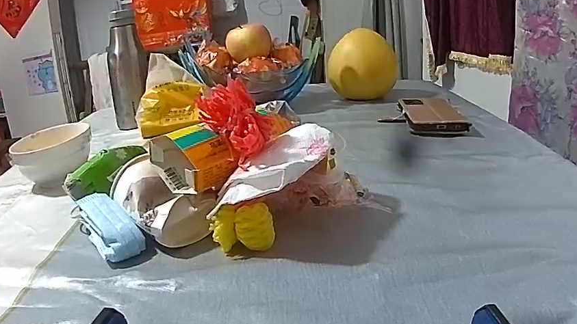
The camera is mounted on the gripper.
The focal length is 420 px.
(1) Shove the pomelo toward the blue face mask: does it go left or right in this picture?
Solution: left
(2) Turn the image a quarter turn anticlockwise: which of the crushed paper cup or the pomelo is then nearer the left-hand edge?
Solution: the pomelo
(3) Before grasping, the arm should get the torn orange carton at <198, 152> into the image centre. Should the camera yaw right or left?
Solution: left
(4) To put the crushed paper cup dead centre, is aiming the camera a bit more to the right the correct fix?
Solution: no
(5) Two claims: the phone is to the left of the blue face mask, or the phone is to the right of the blue face mask, from the camera's view. Which direction appears in the true claim: left or right?
Solution: right
(6) If the robot must leave behind whichever item appears nearer the bottom of the photo, which of the crushed paper cup or the pomelo does it take?
Solution: the pomelo
